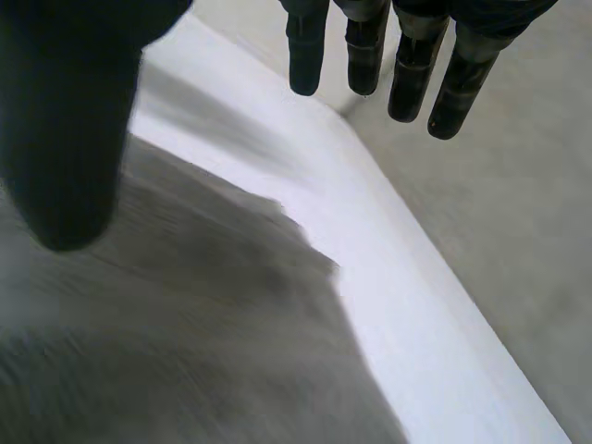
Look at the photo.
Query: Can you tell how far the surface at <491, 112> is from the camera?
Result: 66.5 centimetres
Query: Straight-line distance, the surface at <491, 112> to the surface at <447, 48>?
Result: 18.7 centimetres
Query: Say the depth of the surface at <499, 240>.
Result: 61.0 centimetres
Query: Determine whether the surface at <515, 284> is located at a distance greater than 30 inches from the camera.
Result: nope
